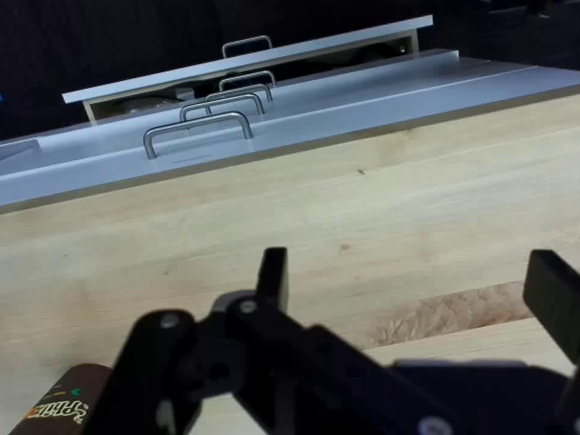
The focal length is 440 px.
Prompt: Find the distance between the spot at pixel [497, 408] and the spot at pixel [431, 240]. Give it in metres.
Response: 0.294 m

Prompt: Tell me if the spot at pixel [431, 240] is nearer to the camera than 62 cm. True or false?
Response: true

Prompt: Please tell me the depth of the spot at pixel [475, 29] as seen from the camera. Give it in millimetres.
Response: 1399 mm

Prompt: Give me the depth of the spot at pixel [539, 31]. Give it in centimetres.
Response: 139.3 cm

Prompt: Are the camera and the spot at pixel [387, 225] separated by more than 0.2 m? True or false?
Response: true

